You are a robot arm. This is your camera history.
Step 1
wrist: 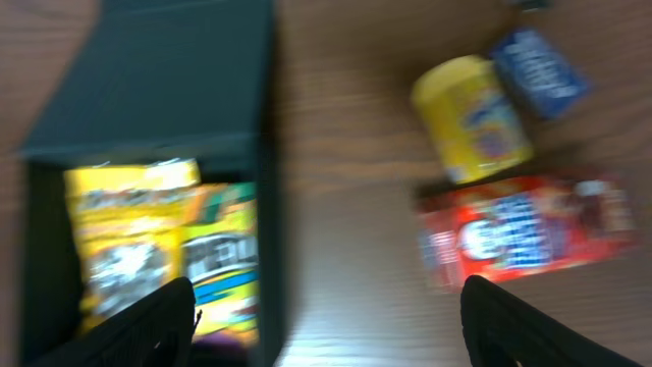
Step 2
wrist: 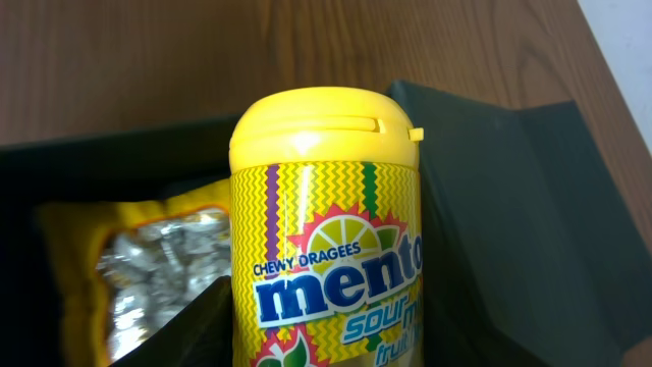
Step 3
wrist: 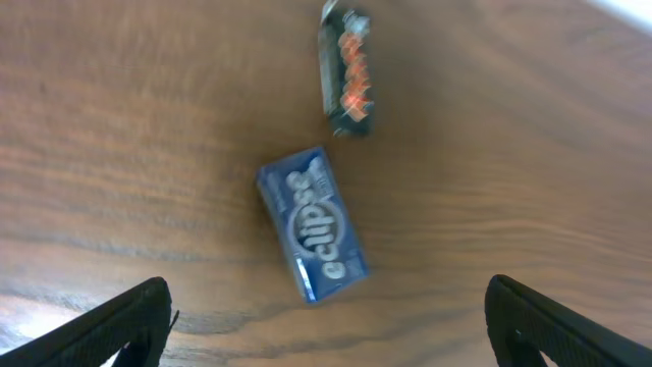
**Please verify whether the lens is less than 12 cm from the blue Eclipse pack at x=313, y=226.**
no

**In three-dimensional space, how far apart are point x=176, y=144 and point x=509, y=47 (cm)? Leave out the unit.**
26.7

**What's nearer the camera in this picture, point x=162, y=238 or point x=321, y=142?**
point x=162, y=238

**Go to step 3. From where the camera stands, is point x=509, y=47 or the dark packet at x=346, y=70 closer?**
dark packet at x=346, y=70

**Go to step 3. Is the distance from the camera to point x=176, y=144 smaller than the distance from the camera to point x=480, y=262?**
yes

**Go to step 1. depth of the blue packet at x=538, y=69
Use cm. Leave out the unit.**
27.5

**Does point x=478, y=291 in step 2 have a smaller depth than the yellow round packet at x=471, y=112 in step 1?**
yes

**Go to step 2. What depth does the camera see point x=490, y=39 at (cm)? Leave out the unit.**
30.5

